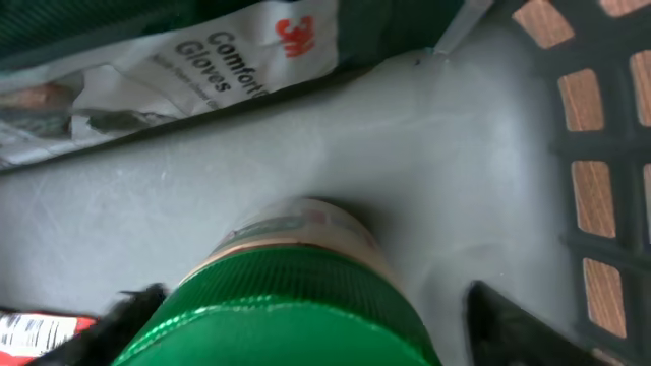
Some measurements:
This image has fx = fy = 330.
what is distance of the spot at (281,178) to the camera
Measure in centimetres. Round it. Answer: 13 centimetres
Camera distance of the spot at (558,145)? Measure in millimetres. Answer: 113 millimetres
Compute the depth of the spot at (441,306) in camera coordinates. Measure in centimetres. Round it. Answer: 14 centimetres
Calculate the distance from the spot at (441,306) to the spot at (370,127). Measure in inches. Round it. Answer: 3 inches
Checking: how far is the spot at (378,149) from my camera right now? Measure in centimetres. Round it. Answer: 13 centimetres
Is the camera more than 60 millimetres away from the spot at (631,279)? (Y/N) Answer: Y
